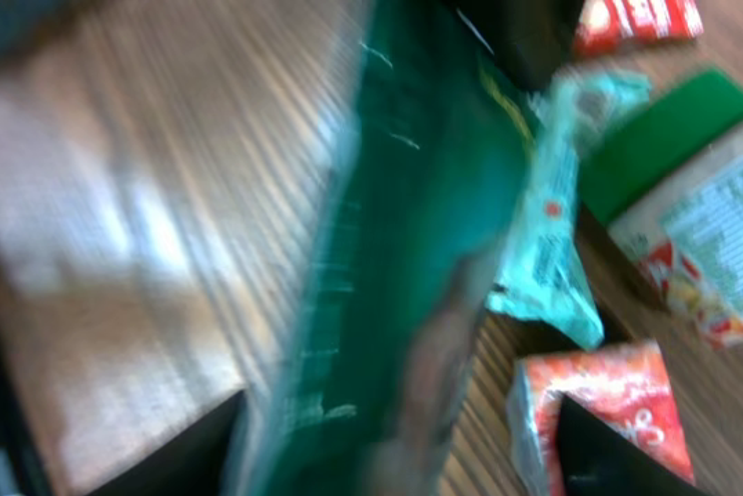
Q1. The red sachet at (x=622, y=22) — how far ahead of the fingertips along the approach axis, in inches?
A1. Approx. 6.8 inches.

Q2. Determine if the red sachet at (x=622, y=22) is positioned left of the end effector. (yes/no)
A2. No.

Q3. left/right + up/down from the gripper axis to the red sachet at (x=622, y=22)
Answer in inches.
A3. Right 4.2 inches and up 3.2 inches.

